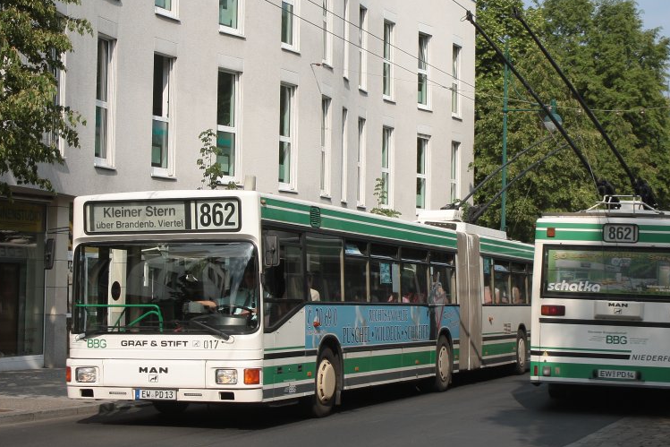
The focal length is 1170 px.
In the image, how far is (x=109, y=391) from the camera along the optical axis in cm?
1419

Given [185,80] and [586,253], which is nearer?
[586,253]

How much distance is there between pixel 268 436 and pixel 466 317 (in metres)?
9.25

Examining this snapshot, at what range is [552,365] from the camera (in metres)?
17.0

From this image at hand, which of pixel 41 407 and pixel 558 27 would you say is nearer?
pixel 41 407

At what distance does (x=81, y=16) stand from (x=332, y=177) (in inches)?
444

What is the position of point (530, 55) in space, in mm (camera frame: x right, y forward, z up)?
(7812, 46593, 6707)

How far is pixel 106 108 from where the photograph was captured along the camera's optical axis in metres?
24.8

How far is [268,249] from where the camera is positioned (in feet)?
45.3

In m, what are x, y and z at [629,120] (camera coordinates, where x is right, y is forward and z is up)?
(12.59, 49.93, 4.40)

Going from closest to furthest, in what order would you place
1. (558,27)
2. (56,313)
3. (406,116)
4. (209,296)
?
1. (209,296)
2. (56,313)
3. (406,116)
4. (558,27)

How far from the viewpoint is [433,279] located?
2058cm

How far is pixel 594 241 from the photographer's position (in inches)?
673

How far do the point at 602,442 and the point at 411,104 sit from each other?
89.0 ft

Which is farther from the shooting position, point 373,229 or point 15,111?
point 373,229

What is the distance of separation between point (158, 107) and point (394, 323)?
33.8 ft

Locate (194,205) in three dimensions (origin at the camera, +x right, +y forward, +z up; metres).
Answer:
(-1.68, 14.11, 0.21)

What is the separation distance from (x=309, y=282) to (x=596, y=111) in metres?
35.7

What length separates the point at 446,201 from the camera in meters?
42.6

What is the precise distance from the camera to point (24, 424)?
1495 centimetres

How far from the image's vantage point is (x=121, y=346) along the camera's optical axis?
1419 cm

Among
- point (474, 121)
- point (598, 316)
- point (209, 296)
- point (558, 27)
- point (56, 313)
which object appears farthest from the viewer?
point (558, 27)

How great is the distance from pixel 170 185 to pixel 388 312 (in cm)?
965
